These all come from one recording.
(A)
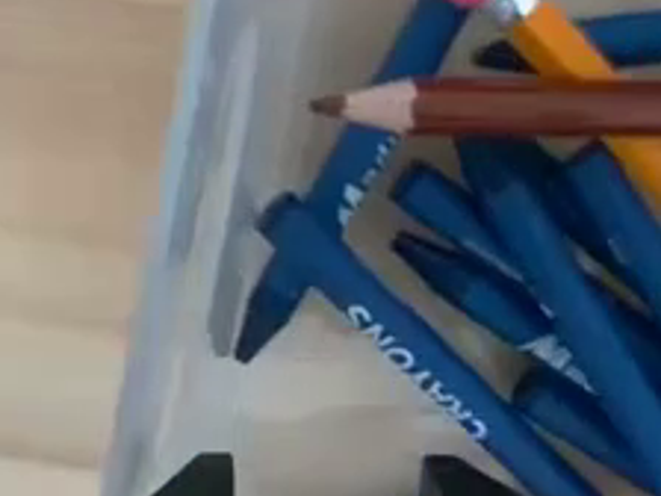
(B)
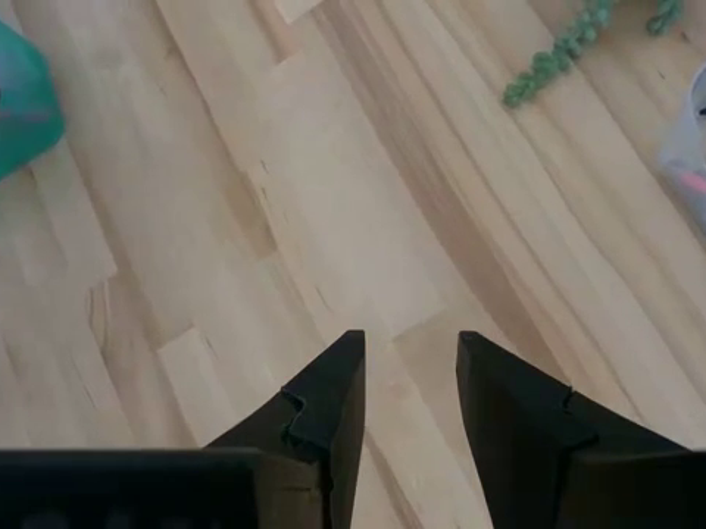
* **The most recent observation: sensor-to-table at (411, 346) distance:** 34.1cm
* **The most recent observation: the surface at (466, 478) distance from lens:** 31.9cm
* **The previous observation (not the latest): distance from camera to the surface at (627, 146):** 14.3cm
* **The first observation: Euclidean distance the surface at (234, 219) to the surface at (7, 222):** 4.0cm
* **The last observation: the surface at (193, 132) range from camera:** 41.5cm
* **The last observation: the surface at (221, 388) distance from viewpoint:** 37.8cm
